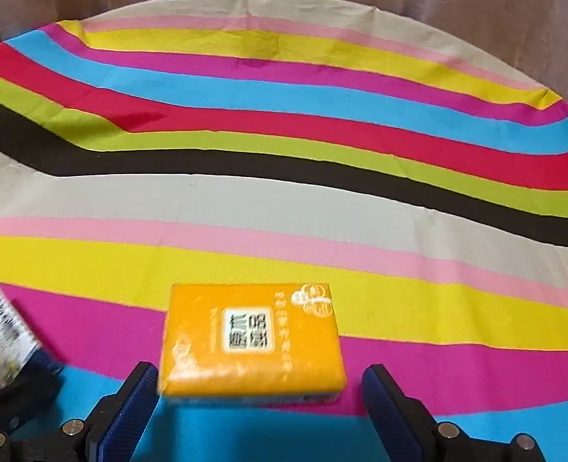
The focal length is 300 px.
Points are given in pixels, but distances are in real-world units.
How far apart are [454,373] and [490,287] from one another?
85 mm

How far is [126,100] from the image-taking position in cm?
30.7

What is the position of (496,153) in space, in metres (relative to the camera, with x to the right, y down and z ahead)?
(0.286, -0.118, 0.325)

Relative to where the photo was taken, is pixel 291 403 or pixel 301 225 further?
pixel 301 225

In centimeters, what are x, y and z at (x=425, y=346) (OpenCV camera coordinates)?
(8.0, 6.0, 14.5)

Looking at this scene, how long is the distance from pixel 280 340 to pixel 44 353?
0.363 ft

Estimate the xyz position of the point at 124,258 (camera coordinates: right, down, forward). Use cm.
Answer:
(-9.8, 1.4, 16.8)

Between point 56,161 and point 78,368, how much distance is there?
0.226 m

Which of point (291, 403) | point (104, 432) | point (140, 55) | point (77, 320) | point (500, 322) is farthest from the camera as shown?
point (140, 55)

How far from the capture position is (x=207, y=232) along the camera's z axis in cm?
18.9

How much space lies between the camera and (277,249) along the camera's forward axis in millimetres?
184

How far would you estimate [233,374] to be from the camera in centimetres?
10.0

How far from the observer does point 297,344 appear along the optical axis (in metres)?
0.110

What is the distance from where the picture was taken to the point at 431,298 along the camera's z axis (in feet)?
0.555

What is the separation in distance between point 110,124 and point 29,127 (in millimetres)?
93

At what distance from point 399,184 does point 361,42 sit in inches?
10.24

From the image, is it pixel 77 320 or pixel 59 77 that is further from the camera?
pixel 59 77

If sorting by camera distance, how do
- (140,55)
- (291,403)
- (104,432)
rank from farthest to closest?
(140,55), (291,403), (104,432)

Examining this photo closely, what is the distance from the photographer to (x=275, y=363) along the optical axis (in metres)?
0.104

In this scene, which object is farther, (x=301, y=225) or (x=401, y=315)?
(x=301, y=225)

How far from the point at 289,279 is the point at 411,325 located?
75 mm

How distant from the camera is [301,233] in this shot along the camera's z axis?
0.197 m

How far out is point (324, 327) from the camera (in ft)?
0.385
